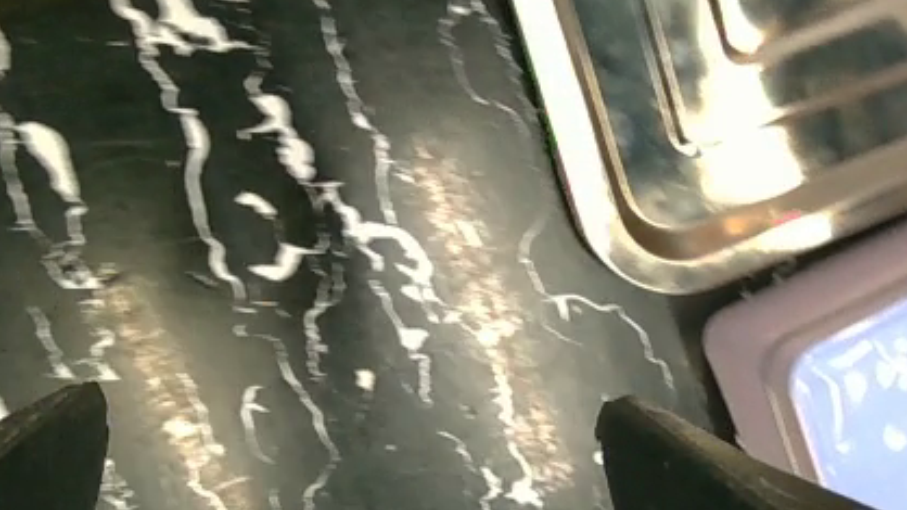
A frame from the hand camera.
- In this wrist-cam shot, is the metal tray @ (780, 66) on the left or the right side of the fingers?
- The metal tray? right.
- Along the approach direction, how far must the gripper still advance to reach the metal tray in cm?
- It's 15.8 cm.
